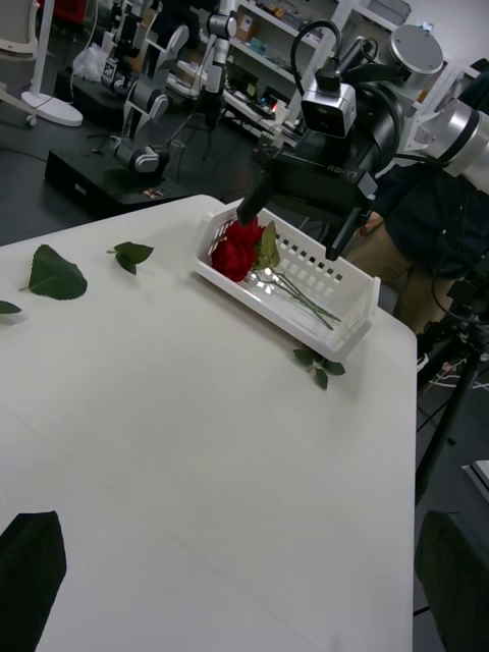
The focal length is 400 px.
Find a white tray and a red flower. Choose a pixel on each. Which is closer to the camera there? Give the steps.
White tray: pixel (294, 257), depth ≈ 95.0 cm
Red flower: pixel (234, 261), depth ≈ 79.1 cm
Compare the depths: 79.1 < 95.0
Closer to the camera: red flower
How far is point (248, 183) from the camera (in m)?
4.025
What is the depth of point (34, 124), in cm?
288.8
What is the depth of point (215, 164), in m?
3.984
